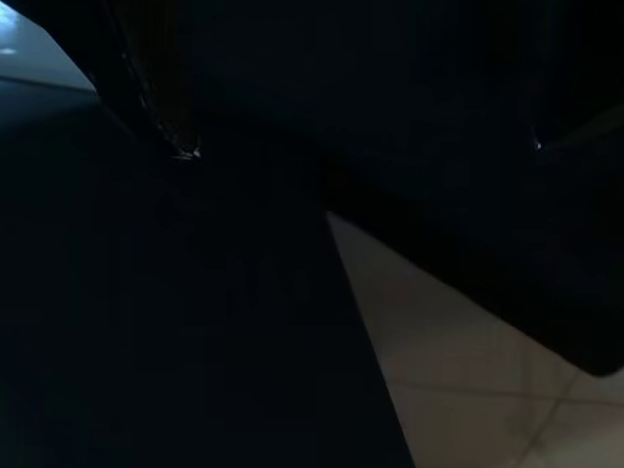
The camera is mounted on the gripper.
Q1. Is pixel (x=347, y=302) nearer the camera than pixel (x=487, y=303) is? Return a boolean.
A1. True

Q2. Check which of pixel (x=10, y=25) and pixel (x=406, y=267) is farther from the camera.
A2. Pixel (x=406, y=267).

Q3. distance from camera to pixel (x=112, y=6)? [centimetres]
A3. About 7.1 cm.

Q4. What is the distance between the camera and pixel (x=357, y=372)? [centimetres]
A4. About 38.7 cm.

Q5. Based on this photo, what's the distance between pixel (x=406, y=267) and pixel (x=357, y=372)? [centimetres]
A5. About 53.8 cm.

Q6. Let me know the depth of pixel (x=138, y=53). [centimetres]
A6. About 7.9 cm.

